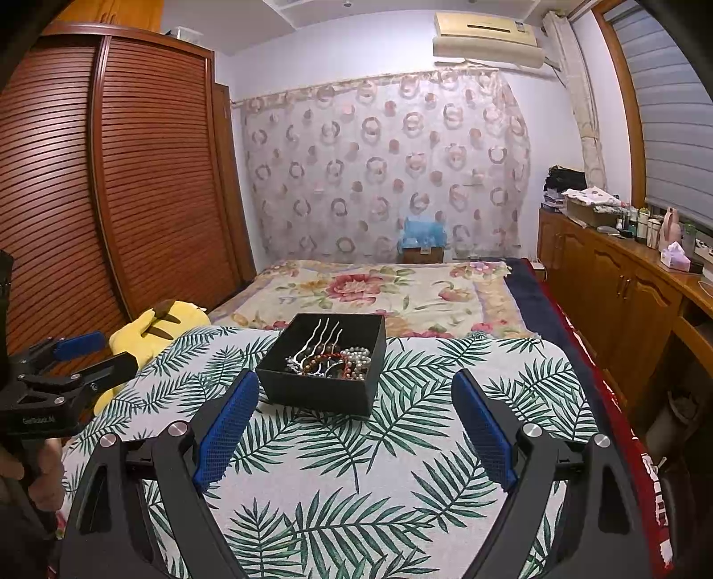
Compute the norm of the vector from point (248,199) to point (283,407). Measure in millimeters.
2297
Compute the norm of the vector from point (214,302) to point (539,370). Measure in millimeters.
1334
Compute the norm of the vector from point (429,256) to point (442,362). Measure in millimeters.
1634
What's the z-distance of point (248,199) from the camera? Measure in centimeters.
217.9
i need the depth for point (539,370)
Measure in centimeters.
28.8
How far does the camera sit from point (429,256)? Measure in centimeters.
187.2
